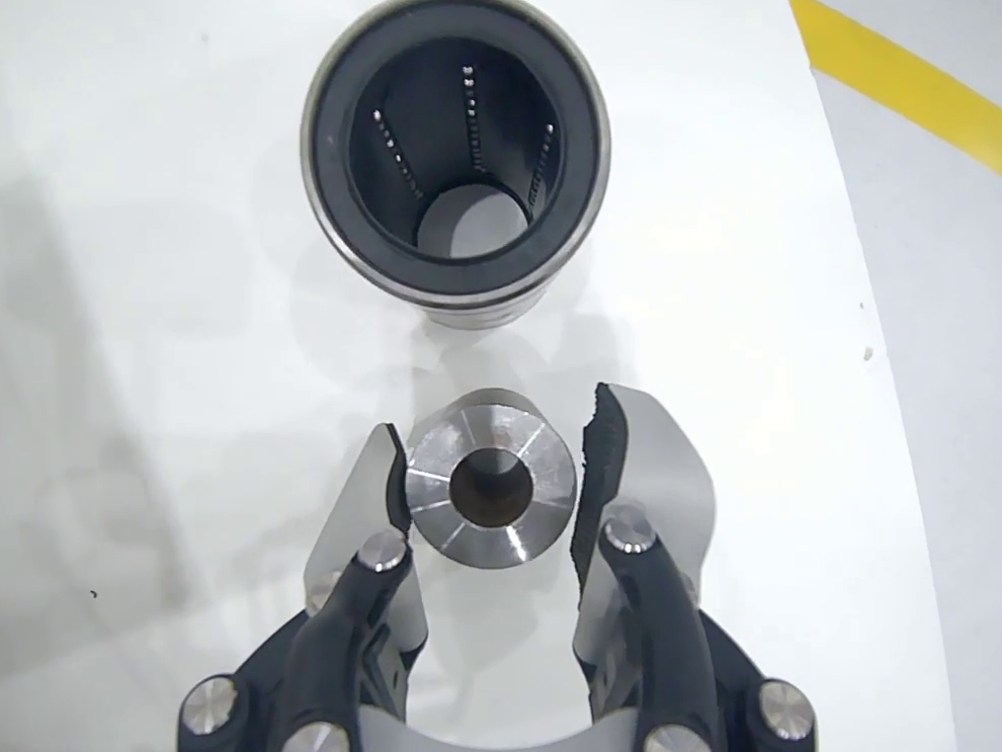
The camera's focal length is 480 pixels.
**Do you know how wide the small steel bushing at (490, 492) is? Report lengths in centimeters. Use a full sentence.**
Edge to edge, the small steel bushing at (490, 492) spans 3.6 centimeters.

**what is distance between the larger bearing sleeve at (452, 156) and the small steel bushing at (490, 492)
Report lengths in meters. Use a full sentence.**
The straight-line distance between the larger bearing sleeve at (452, 156) and the small steel bushing at (490, 492) is 0.085 meters.

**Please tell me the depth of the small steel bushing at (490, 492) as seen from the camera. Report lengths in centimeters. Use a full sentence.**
The estimated depth of the small steel bushing at (490, 492) from the camera is 10.4 centimeters.

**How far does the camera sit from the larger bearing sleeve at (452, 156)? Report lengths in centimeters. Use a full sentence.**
The larger bearing sleeve at (452, 156) appears at a camera distance of 12.1 centimeters.

